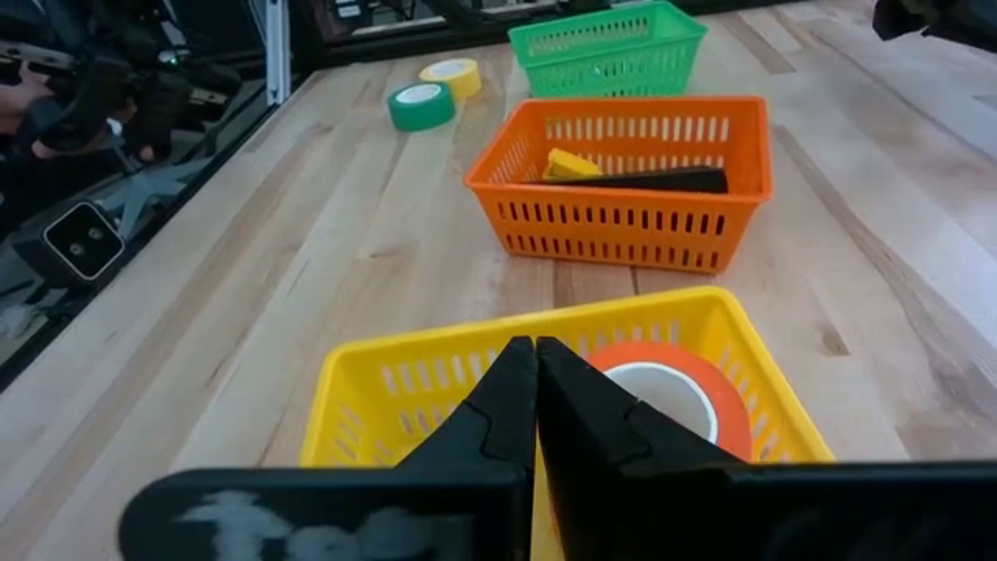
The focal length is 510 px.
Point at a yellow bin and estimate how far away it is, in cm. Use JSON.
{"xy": [399, 379], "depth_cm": 19.7}
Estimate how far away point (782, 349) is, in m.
0.227
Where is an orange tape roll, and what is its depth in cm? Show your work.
Pixel: (656, 371)
Edges: (616, 345), (749, 426)
Span in pixels = sqrt((749 - 616)^2 + (426 - 345)^2) = 156 px
Physical span: about 4.8 cm
Depth = focal length * physical span / span in pixels = 510 * 4.8 / 156 = 15.7 cm
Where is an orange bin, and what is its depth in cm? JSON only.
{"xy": [628, 226], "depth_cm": 25.8}
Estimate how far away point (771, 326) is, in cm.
23.8
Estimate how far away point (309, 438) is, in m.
0.167
